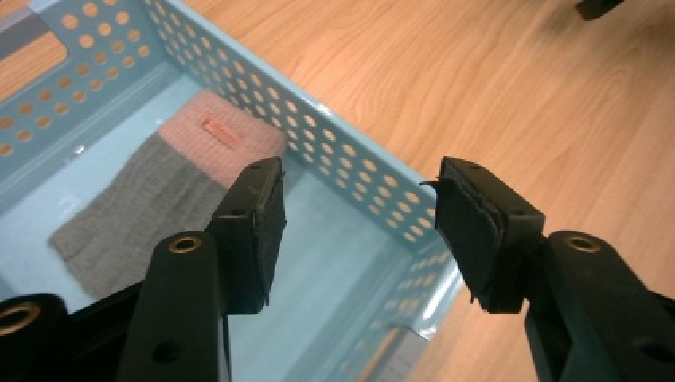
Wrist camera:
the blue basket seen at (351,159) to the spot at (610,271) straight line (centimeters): 15.7
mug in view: 0
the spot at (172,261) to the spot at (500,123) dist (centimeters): 30.0
